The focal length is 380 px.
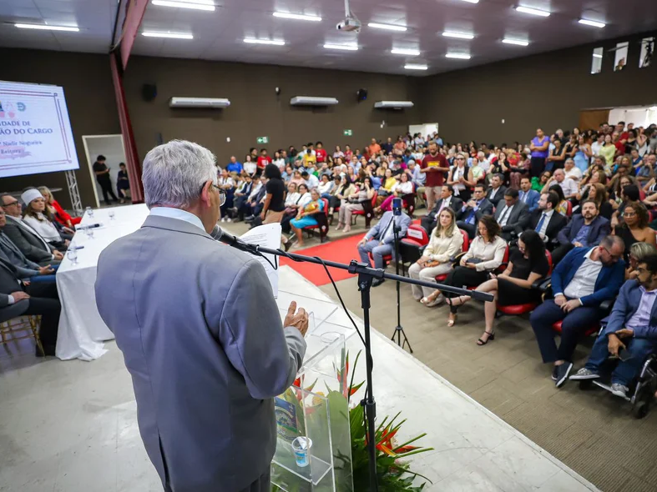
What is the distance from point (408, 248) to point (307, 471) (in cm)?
353

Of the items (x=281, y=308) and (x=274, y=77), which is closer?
(x=281, y=308)

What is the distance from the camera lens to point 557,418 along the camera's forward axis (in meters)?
2.33

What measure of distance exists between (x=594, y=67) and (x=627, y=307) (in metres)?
10.6

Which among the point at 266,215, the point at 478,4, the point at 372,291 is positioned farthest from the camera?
the point at 478,4

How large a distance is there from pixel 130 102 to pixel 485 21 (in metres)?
9.17

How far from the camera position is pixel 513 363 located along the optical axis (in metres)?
2.95

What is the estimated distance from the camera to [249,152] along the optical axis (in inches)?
493

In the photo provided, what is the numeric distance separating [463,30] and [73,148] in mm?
8553

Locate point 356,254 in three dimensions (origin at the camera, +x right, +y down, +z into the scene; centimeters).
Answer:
(45, 14, 592)

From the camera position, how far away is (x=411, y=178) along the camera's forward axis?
9097 mm

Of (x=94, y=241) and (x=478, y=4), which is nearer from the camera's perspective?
(x=94, y=241)

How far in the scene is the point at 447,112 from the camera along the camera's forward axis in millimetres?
14691

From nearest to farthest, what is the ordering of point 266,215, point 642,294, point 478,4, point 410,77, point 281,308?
point 281,308, point 642,294, point 266,215, point 478,4, point 410,77

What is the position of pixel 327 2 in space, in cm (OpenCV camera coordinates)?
(0, -415, 656)

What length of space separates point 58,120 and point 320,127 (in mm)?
7982

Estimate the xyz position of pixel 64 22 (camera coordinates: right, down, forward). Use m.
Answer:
(-4.76, -4.05, 7.36)

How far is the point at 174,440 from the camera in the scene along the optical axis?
3.25 feet

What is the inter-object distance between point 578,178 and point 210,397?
23.1 feet

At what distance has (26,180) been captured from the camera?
9.78m

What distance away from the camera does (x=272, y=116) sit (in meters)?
12.8

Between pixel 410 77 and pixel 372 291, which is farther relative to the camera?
pixel 410 77

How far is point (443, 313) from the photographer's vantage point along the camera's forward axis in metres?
3.91
